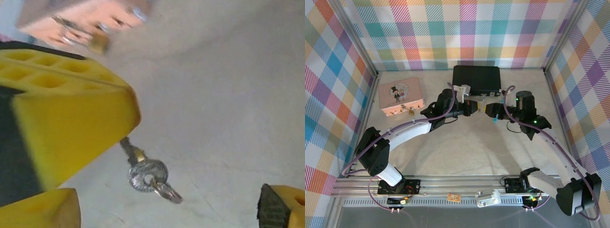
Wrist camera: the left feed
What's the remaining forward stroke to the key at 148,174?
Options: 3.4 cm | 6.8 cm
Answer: 3.4 cm
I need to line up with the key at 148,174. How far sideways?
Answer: Left 0.8 cm
